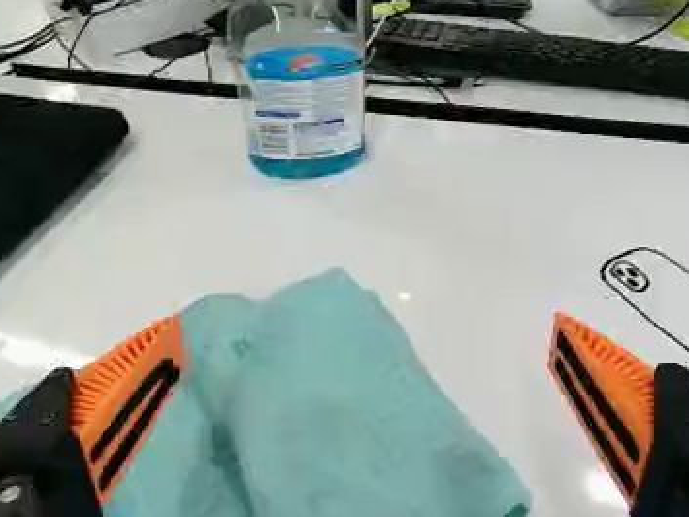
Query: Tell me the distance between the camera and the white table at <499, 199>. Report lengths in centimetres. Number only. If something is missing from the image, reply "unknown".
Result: 39.3
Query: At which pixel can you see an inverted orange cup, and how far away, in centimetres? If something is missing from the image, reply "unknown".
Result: unknown
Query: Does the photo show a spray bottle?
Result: yes
